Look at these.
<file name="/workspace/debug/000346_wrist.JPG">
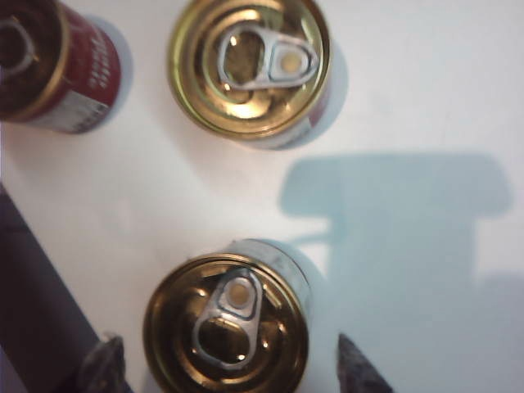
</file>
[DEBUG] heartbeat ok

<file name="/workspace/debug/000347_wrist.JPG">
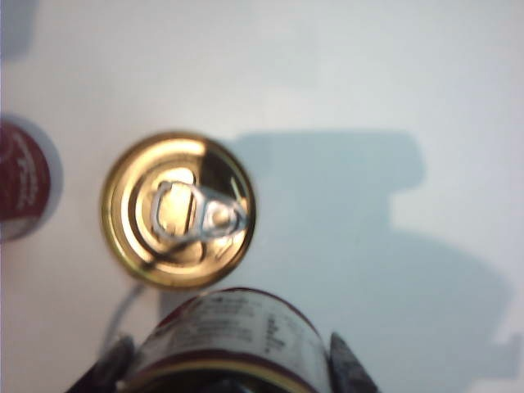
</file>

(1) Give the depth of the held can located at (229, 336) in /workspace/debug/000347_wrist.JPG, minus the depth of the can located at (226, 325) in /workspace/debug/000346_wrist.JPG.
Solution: -1.8 inches
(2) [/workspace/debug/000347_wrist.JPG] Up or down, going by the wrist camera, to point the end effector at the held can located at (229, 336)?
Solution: Up
